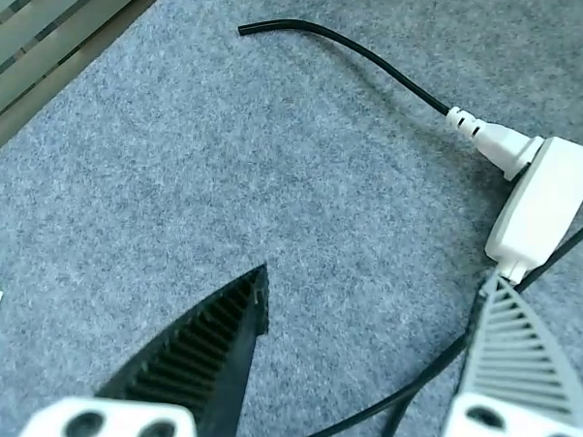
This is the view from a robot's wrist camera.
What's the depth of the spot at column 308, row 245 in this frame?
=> Around 0.196 m.
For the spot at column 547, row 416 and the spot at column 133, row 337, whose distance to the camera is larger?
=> The spot at column 133, row 337.
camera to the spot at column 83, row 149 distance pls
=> Around 0.228 m.
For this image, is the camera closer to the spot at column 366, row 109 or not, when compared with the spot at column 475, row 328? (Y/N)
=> N.
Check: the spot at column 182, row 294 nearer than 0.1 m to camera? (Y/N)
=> N.
